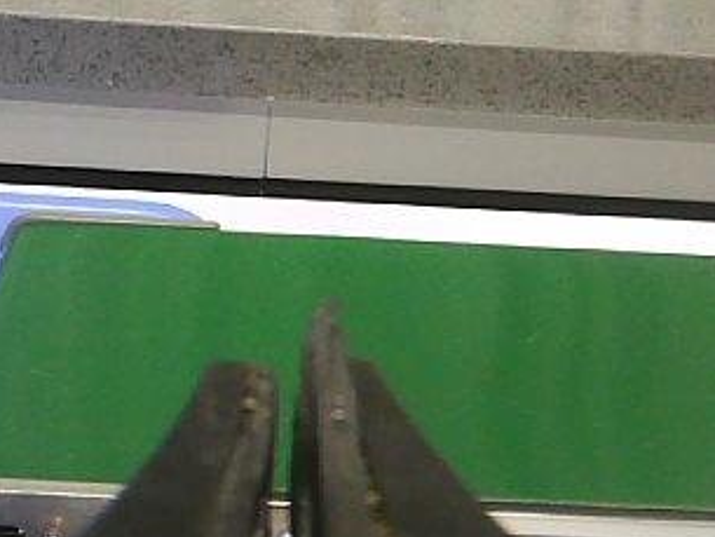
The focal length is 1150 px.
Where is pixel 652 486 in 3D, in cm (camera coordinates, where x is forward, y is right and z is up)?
(32.5, 8.0, -5.9)

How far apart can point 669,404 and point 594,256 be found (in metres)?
0.10

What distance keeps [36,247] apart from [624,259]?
0.22 metres

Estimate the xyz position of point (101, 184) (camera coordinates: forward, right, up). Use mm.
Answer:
(629, -142, 47)

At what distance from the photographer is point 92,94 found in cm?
59.7

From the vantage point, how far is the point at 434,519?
86mm

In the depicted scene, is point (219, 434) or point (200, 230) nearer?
point (219, 434)

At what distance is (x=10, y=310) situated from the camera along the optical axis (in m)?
0.37

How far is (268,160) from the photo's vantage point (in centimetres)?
62.7

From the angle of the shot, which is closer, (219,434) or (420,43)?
(219,434)

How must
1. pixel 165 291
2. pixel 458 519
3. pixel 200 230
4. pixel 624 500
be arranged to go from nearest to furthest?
1. pixel 458 519
2. pixel 624 500
3. pixel 165 291
4. pixel 200 230

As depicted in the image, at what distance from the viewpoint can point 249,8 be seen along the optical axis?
616 mm

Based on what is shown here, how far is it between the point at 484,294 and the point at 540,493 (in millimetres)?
107

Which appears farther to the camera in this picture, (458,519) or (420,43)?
(420,43)

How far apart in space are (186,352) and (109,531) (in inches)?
11.00

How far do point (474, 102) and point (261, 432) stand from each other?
51.8cm

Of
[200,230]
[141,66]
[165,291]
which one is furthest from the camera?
[141,66]

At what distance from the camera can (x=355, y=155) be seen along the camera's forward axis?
626 mm

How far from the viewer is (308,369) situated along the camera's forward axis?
119mm

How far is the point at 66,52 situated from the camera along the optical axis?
581 millimetres

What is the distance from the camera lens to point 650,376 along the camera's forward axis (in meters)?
0.38

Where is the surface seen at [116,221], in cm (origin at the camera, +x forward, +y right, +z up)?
(43.2, -9.2, 1.8)

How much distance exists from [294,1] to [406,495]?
570 millimetres
